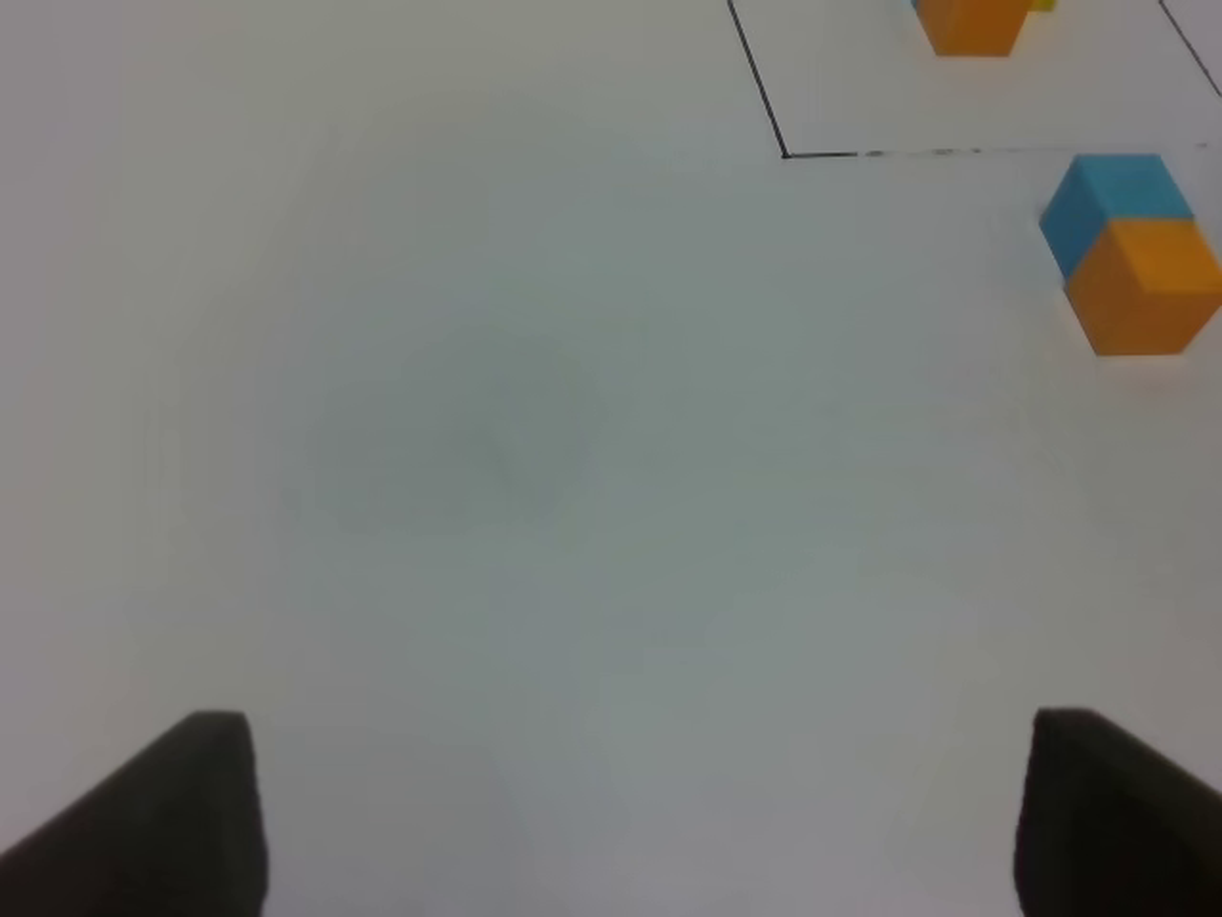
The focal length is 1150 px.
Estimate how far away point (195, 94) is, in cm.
50.2
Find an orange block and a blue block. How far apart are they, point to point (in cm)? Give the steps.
Orange block: at (1142, 291), depth: about 44.6 cm
Blue block: at (1104, 190), depth: about 47.2 cm
Offset across the image: about 4.5 cm
Depth offset = 47.2 - 44.6 = 2.6 cm
Distance = sqrt(offset across the image^2 + depth offset^2) = sqrt(4.5^2 + 2.6^2) = 5.2 cm
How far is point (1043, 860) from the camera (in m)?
0.118
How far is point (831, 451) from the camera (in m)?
0.432
